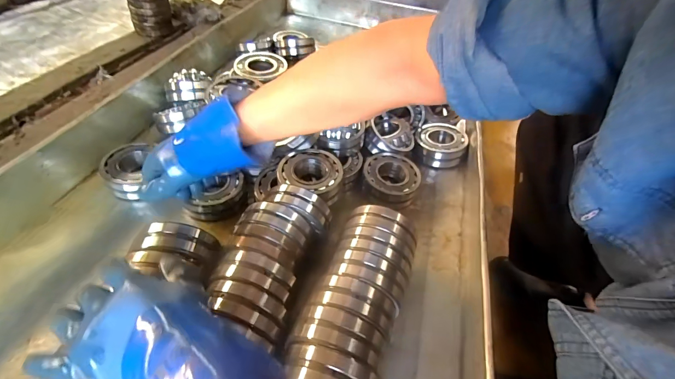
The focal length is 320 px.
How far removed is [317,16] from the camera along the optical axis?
50.72 inches

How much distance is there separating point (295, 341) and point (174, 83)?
621 mm

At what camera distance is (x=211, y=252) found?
0.434 metres

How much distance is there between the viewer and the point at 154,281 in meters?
0.305

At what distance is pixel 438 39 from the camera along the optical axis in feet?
0.842

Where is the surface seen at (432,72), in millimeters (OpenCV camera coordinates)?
(89, -110, 299)

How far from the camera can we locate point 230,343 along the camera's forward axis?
0.870 ft

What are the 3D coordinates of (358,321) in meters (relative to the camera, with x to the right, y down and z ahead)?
(0.023, 0.151, 0.363)

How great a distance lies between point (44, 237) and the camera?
1.701ft

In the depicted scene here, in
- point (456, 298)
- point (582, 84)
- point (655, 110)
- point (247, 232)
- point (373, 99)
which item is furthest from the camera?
point (456, 298)

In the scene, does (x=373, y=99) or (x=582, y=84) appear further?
(x=373, y=99)

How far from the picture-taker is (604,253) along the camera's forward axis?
277 mm

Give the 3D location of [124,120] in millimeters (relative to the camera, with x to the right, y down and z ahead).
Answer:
(-483, -156, 722)

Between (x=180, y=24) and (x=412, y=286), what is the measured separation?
49.79 inches

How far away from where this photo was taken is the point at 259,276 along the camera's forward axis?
15.34 inches

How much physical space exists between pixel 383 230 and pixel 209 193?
0.322 meters

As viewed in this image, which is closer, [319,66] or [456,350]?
[319,66]

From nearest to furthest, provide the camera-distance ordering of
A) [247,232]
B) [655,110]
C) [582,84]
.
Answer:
[655,110], [582,84], [247,232]

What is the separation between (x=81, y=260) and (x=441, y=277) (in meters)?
0.579

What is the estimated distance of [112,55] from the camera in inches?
38.54

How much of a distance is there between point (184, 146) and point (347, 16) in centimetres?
109.3

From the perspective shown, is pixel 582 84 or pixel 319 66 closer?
pixel 582 84

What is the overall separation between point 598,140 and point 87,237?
2.252 ft
